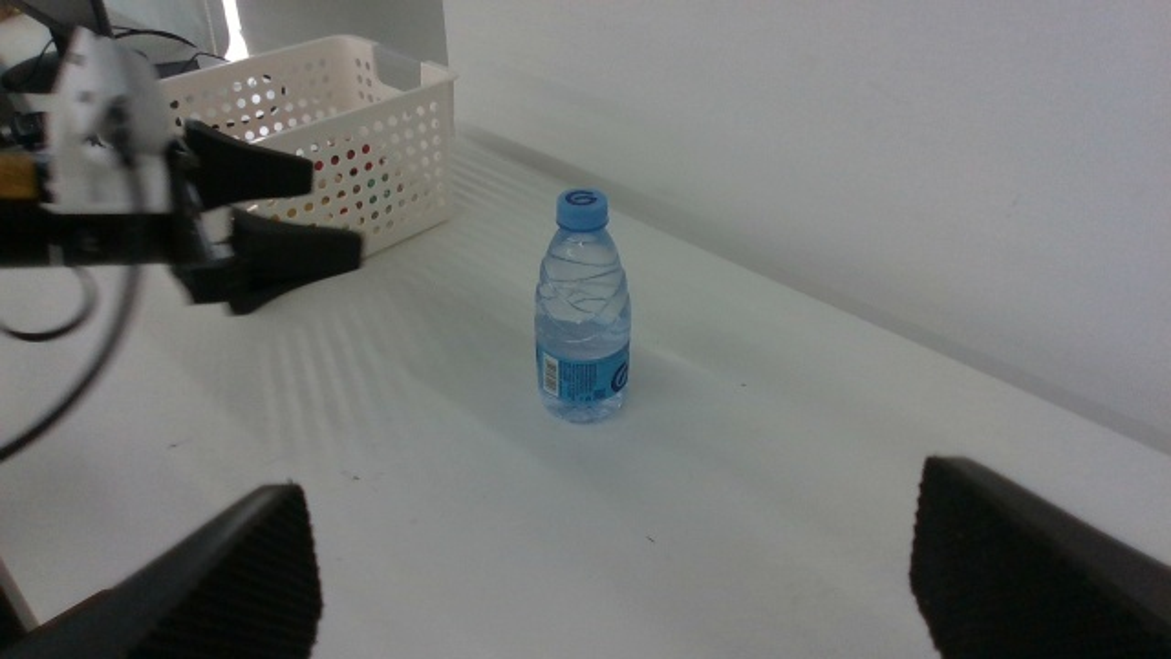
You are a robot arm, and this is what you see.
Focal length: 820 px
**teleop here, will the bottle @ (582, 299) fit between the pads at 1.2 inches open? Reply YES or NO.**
NO

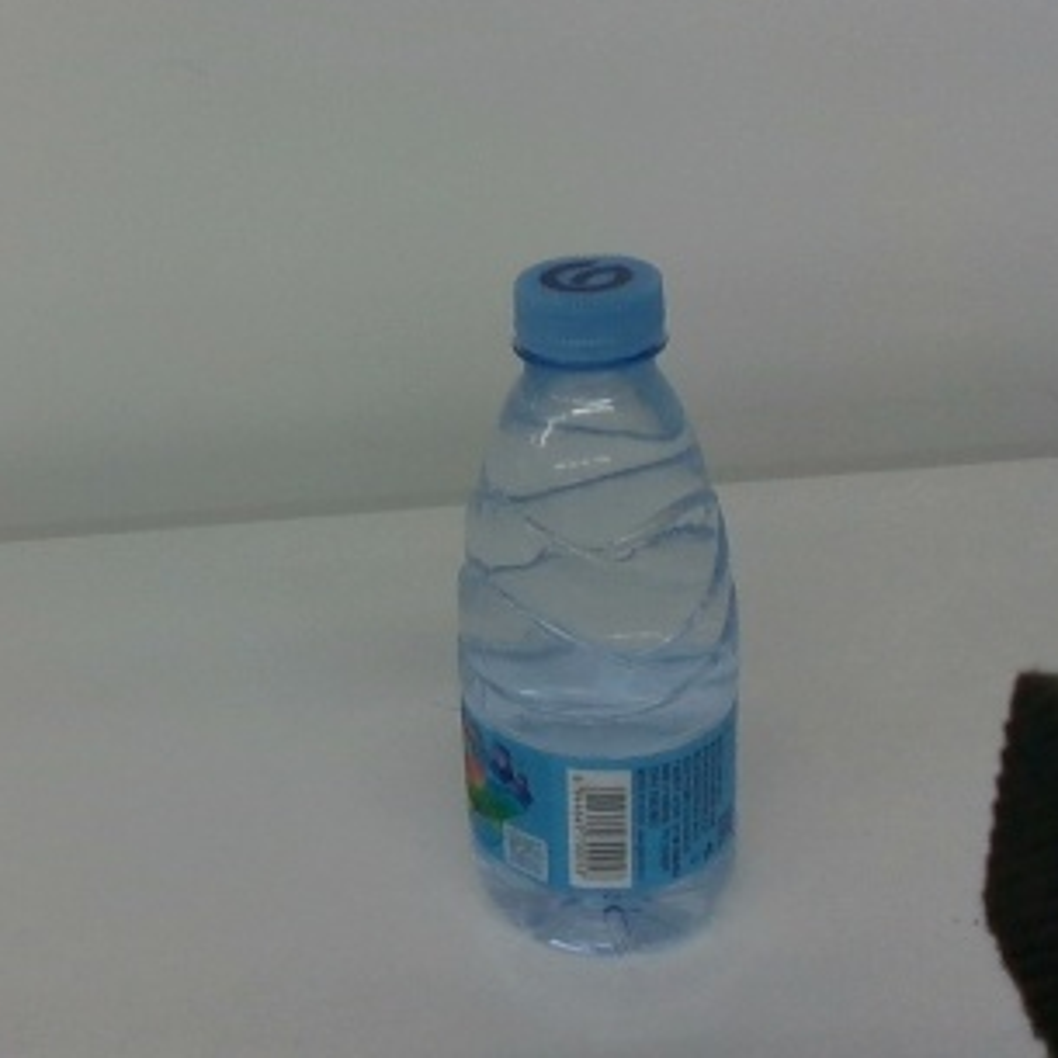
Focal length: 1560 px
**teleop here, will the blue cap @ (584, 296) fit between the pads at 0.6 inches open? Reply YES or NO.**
NO

